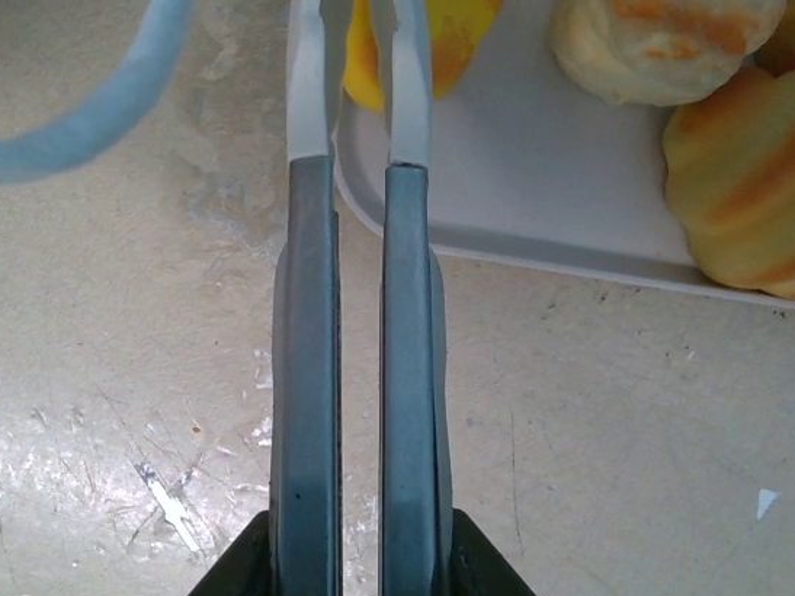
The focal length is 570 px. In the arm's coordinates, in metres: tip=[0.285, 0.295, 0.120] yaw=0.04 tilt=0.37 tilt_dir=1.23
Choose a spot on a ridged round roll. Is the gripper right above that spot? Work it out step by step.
Ridged round roll: at (740, 146)
Where the gripper would land: (360, 539)
Gap right in the picture ≈ 0.131 m
Gap up in the picture ≈ 0.081 m
Picture right, in the arm's axes = (cos(yaw), sin(yaw)) = (cos(0.04), sin(0.04)) = (0.999, 0.040)
Picture up, in the arm's axes = (-sin(yaw), cos(yaw)) = (-0.040, 0.999)
Move = gap right × picture right + gap up × picture up = 0.131 × (0.999, 0.040) + 0.081 × (-0.040, 0.999) = (0.128, 0.086) m
New position = tip + move = (0.285, 0.295) + (0.128, 0.086) = (0.413, 0.381) m
Length of the move = √(0.128² + 0.086²) = 0.154 m
Lined up (within 0.02 m)? 0.154 ≥ 0.02, so no
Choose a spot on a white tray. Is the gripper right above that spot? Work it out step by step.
White tray: at (547, 175)
Where the gripper would land: (360, 539)
Gap right in the picture ≈ 0.083 m
Gap up in the picture ≈ 0.077 m
Picture right, in the arm's axes = (cos(yaw), sin(yaw)) = (cos(0.04), sin(0.04)) = (0.999, 0.040)
Picture up, in the arm's axes = (-sin(yaw), cos(yaw)) = (-0.040, 0.999)
Move = gap right × picture right + gap up × picture up = 0.083 × (0.999, 0.040) + 0.077 × (-0.040, 0.999) = (0.080, 0.080) m
New position = tip + move = (0.285, 0.295) + (0.080, 0.080) = (0.365, 0.375) m
Length of the move = √(0.080² + 0.080²) = 0.113 m
Lined up (within 0.02 m)? 0.113 ≥ 0.02, so no
